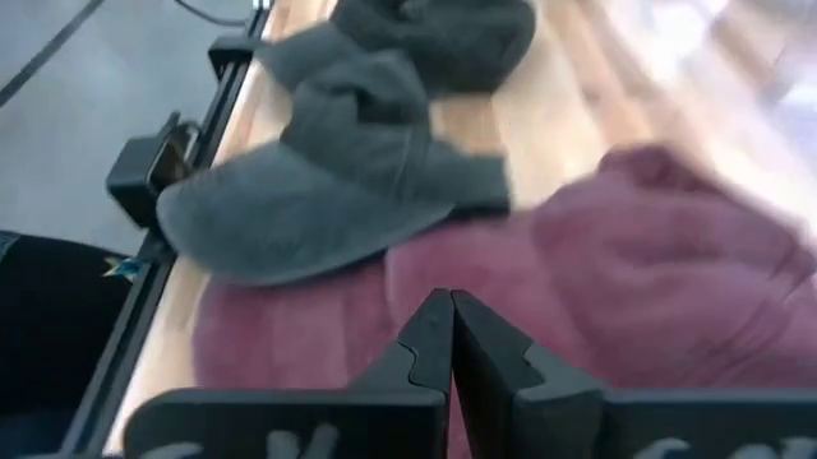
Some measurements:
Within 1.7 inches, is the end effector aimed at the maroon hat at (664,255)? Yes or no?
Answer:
No
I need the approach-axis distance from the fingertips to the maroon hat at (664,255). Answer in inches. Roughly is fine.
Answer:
3 inches forward.
